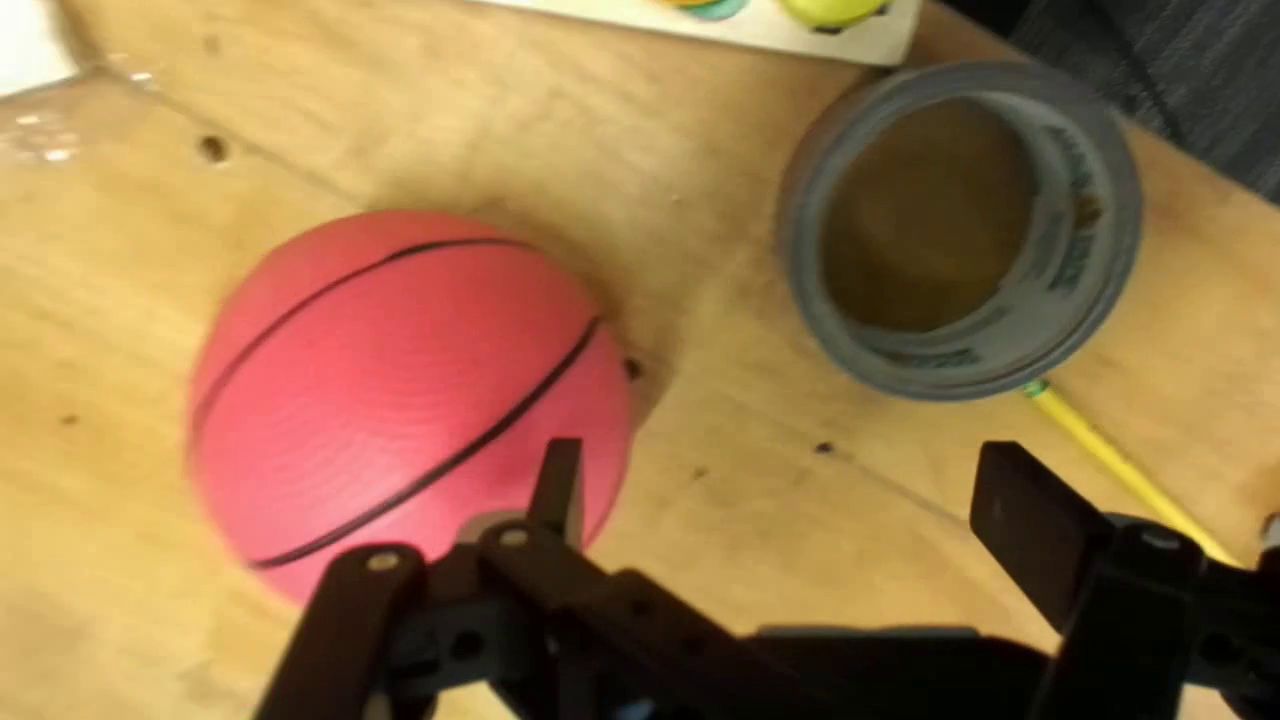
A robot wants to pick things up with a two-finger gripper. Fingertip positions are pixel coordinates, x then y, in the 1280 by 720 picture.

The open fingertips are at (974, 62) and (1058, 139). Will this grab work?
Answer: No

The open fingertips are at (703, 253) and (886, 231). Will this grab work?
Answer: Yes

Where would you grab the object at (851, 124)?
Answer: [[979, 155], [1056, 45]]

